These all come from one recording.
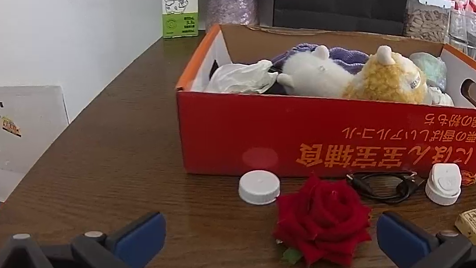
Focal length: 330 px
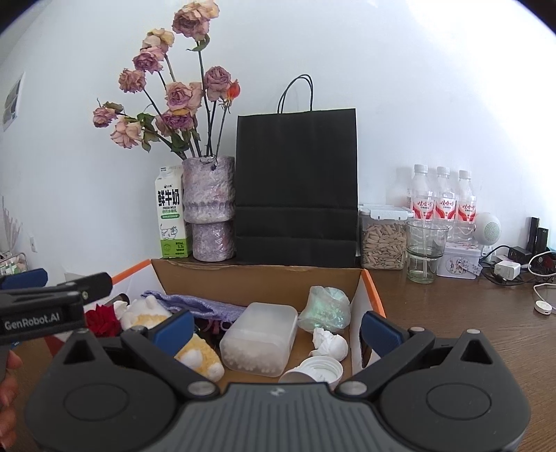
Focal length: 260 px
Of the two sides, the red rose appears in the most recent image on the left.
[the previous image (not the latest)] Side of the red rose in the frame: right.
